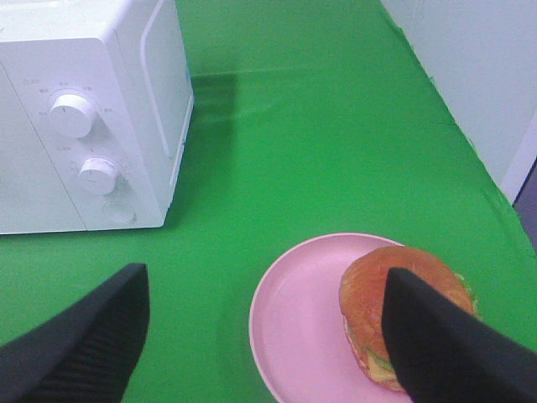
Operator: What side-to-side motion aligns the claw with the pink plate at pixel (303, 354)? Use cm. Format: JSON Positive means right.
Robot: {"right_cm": 3.6}
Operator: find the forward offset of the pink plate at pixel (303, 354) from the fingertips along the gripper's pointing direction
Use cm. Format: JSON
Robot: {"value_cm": 20.6}
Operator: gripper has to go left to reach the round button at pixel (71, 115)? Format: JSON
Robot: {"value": true}
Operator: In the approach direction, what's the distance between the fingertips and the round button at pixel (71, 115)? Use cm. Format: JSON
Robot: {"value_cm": 27.4}
